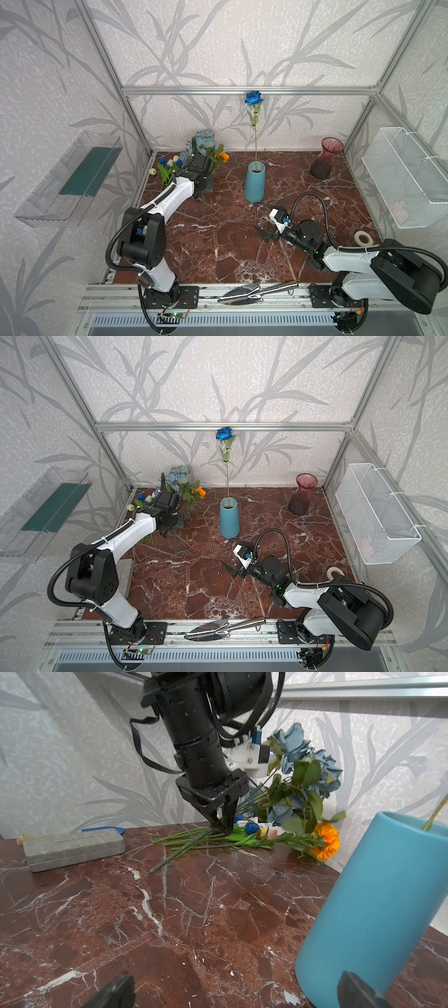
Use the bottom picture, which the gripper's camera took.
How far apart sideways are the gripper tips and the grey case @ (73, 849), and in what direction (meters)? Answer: 0.31 m left
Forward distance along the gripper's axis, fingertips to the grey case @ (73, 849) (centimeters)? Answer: 32 cm
